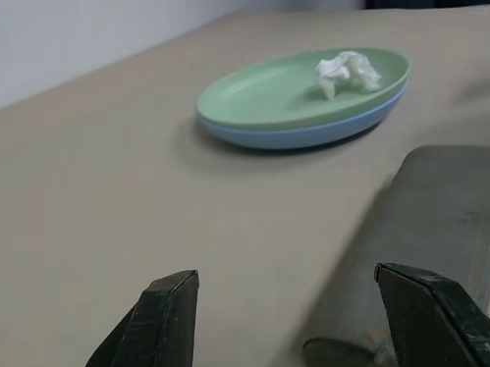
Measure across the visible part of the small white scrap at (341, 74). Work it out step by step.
Real size ≈ 4.9 cm
Edges: (318, 79), (373, 68)
Apparent size = √((373 - 318)² + (79 - 68)²) = 56 px
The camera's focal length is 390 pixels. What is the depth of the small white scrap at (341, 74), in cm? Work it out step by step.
Distance from the camera = focal length · real size / apparent size = 390 · 4.9 / 56 = 34.1 cm
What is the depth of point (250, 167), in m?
0.292
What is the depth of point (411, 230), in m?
0.170
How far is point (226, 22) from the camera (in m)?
0.786
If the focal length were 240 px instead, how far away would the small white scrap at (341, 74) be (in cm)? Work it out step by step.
Distance from the camera = focal length · real size / apparent size = 240 · 4.9 / 56 = 21.0 cm
